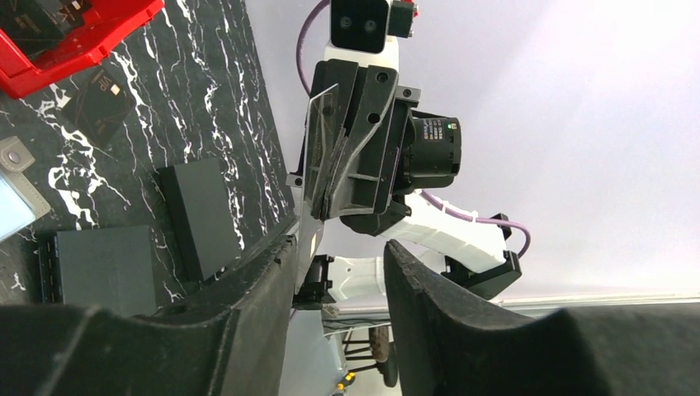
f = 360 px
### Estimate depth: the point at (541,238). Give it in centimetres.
80.6 centimetres

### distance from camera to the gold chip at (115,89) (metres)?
0.409 metres

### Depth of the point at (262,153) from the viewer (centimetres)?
74.3 centimetres

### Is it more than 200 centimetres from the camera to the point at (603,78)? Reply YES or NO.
NO

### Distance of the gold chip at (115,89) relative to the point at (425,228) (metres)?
0.394 metres

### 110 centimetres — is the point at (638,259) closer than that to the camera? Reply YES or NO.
YES

